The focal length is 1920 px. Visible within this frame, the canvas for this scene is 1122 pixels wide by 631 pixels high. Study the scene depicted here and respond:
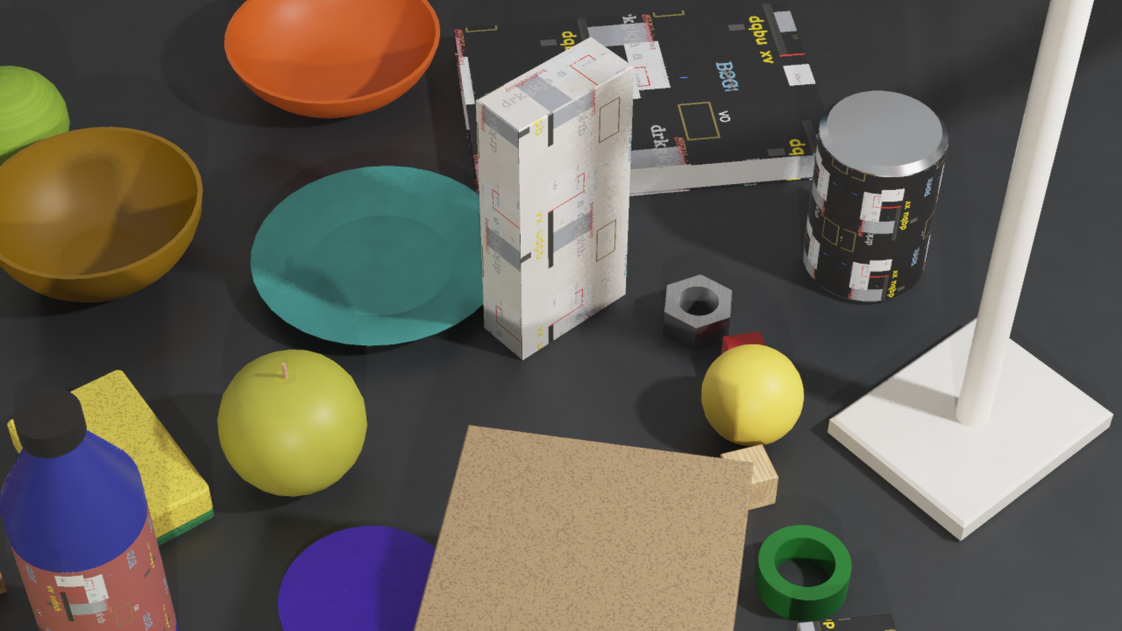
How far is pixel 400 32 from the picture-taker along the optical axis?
131.6 cm

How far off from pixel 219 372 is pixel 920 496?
1.335 ft

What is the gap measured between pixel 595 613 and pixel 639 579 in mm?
28

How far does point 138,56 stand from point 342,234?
23.7cm

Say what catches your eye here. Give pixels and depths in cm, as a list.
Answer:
- box [555, 194]: 105.3 cm

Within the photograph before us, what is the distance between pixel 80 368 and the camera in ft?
3.676

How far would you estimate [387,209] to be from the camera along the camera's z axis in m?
1.207

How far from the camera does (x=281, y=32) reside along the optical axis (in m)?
1.317

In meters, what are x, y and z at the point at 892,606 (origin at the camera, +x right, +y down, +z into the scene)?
(0.174, 0.152, 1.006)

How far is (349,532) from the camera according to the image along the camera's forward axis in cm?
103.3

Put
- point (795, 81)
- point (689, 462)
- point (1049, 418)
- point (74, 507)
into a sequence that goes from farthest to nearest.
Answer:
point (795, 81) → point (1049, 418) → point (689, 462) → point (74, 507)

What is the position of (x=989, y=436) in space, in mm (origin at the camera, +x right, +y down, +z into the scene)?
(238, 67, 1067)

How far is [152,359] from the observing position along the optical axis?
1125mm

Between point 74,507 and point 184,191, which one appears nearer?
point 74,507

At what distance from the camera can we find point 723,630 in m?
0.878

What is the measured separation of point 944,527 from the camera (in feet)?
3.408

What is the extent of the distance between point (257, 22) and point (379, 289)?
253 mm

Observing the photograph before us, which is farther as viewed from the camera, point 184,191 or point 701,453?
point 184,191
